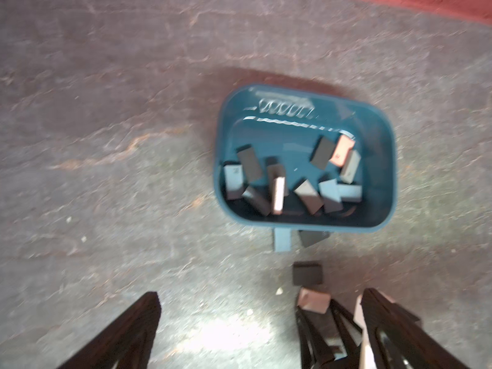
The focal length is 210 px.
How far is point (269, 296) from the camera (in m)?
0.30
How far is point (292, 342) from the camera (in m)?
0.30
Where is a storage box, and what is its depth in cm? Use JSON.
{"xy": [388, 166], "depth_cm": 29.3}
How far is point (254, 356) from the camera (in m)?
0.28
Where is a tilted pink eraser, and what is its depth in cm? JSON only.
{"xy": [314, 300], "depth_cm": 30.0}
